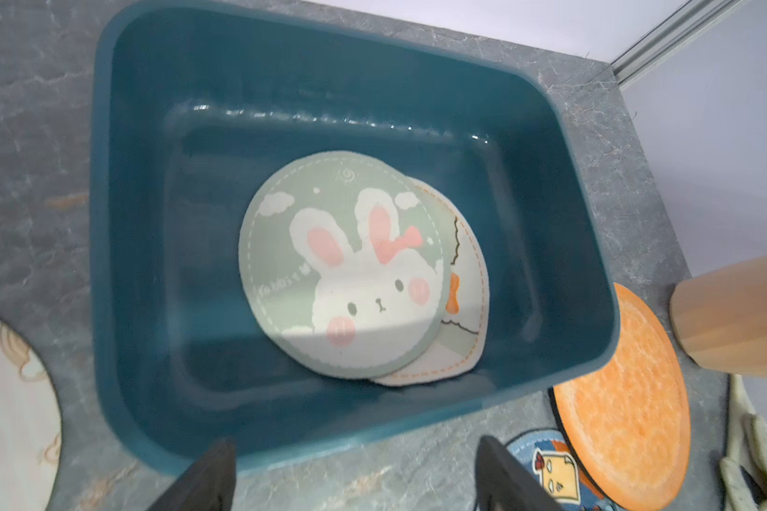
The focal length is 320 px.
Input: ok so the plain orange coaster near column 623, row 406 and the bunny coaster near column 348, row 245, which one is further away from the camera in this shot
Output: The plain orange coaster
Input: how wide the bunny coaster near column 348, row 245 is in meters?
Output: 0.182 m
